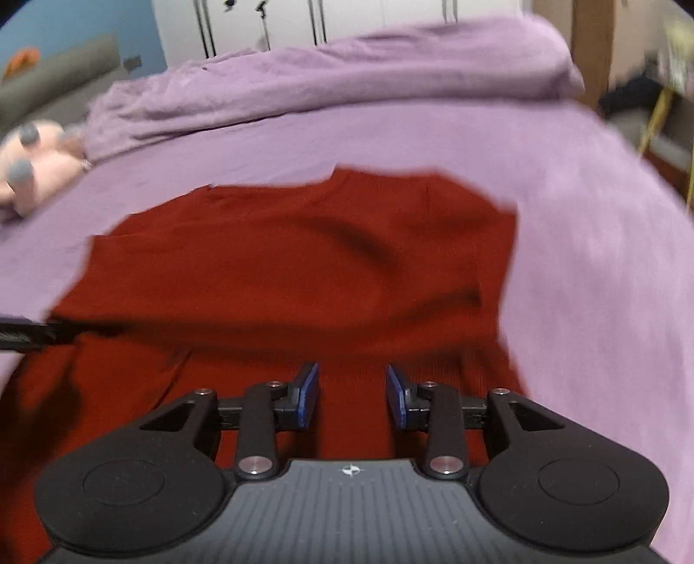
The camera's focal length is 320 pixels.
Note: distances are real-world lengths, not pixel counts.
The distance separating the point at column 137, row 265 and the point at column 116, row 357 is roughly 107 mm.
Looking through the camera, the point at column 532, row 212 is about 277 mm away.
How much farther the point at column 137, row 265 is than the point at column 181, row 477 from the camera: 219 mm.
The real-world distance between the point at column 81, row 283 and the point at column 119, row 117 is approximately 803 mm.
Of the point at column 119, row 117 and the point at column 574, row 345, nearest the camera position is the point at column 574, row 345.
